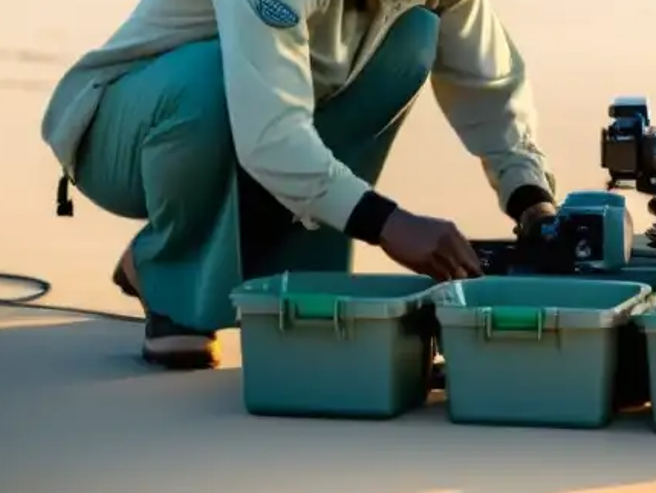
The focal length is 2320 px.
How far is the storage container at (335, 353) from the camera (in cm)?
408.6
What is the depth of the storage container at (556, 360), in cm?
404.7
